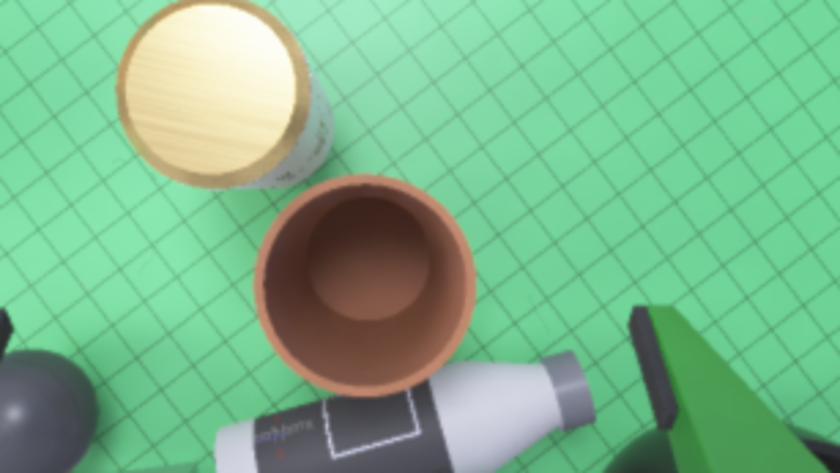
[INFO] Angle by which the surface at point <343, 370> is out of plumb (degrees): 3 degrees
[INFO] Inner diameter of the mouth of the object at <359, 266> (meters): 0.062 metres
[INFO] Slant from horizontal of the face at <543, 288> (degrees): 0 degrees
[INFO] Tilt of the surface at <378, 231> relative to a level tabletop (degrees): 0 degrees
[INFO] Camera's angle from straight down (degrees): 4 degrees
